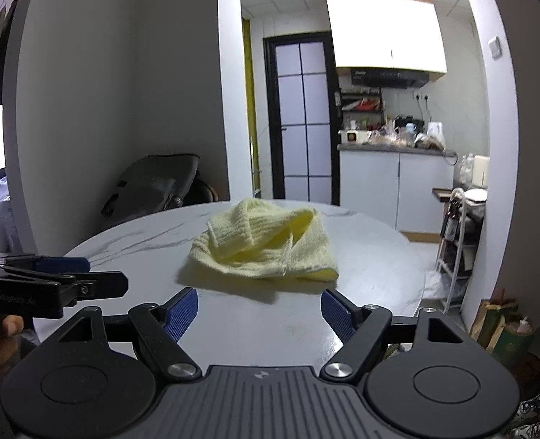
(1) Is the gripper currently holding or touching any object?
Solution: No, the gripper does not appear to be holding or touching anything.
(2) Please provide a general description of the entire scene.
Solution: A gripper with two dark fingers faces a smooth, pale table on which a crumpled, pale yellow cloth lies. A dark, bag-like item rests at the far left of the table, and grey upright panels stand on either side. In the background are a black-framed door and a white counter and cabinet with various items.
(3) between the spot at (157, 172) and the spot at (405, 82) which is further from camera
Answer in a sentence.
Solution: Seen from the camera, of the spot at (157, 172) and the spot at (405, 82) the further one is the spot at (405, 82).
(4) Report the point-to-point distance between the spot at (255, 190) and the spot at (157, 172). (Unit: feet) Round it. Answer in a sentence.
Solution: The straight-line distance between the spot at (255, 190) and the spot at (157, 172) is 6ft.
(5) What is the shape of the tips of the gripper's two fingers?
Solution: Rounded rectangular blocks
